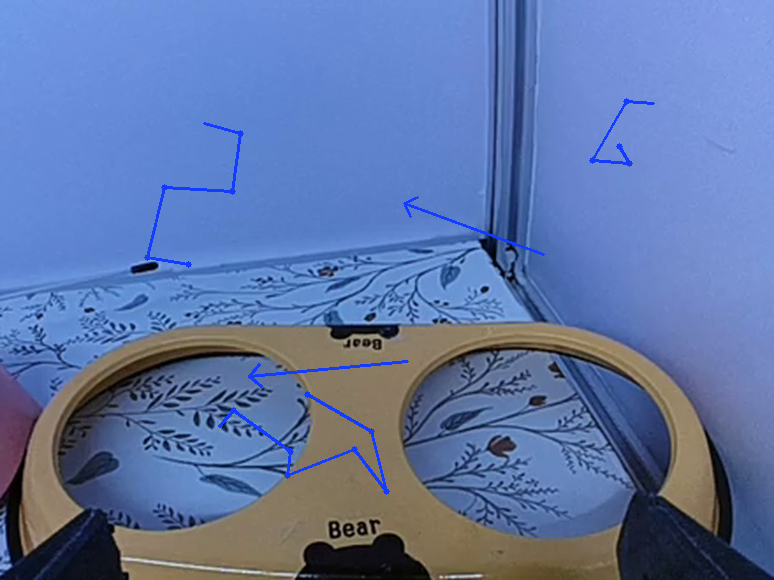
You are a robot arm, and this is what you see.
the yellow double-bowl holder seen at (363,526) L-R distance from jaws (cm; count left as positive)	0.2
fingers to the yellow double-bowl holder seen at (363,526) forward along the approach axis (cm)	8.4
